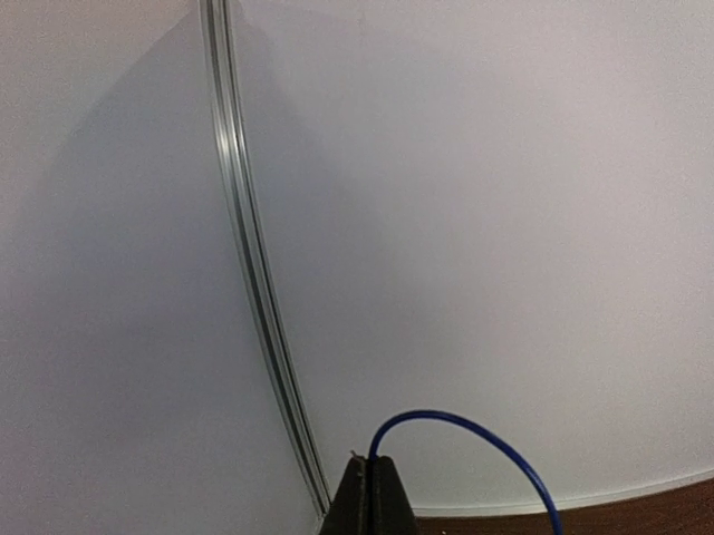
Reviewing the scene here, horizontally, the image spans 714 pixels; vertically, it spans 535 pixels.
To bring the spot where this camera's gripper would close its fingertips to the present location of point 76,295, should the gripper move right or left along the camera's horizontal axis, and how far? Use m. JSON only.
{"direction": "left", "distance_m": 0.225}

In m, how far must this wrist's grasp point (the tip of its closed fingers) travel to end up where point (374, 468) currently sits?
0.012

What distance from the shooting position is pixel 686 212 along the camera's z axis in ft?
1.269

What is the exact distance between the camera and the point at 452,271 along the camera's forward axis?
0.482 m

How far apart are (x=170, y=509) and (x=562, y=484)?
0.680 m

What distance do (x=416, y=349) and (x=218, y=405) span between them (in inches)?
11.20

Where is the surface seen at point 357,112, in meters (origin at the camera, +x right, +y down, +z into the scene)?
(-0.011, -0.202, 0.424)

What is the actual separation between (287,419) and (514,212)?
478 millimetres

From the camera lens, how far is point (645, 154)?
14.74 inches

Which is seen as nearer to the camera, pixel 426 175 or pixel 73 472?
pixel 73 472

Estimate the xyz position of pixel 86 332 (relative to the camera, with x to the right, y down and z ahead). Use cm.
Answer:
(-22.0, 4.2, 23.8)

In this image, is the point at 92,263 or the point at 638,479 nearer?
the point at 92,263

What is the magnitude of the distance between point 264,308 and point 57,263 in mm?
324

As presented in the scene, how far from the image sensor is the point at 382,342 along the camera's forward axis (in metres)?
0.541

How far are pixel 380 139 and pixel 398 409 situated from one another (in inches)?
16.14

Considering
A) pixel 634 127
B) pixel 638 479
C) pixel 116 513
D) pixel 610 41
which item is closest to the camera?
pixel 116 513

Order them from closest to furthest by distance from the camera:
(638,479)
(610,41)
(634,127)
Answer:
1. (610,41)
2. (634,127)
3. (638,479)

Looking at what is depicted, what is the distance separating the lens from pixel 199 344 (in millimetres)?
389

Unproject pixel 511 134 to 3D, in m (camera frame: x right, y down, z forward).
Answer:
(0.173, -0.172, 0.403)

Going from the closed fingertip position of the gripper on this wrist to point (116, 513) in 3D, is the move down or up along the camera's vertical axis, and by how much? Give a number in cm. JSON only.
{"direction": "down", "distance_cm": 14.6}

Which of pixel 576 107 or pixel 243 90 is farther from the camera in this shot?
pixel 243 90

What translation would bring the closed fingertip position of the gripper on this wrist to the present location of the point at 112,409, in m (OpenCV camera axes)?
(-0.214, 0.056, 0.159)

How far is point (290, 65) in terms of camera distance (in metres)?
0.411

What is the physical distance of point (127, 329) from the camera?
0.931 ft

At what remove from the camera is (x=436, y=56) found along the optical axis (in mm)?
381

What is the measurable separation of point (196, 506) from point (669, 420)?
0.773 m

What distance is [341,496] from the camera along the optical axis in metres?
0.072
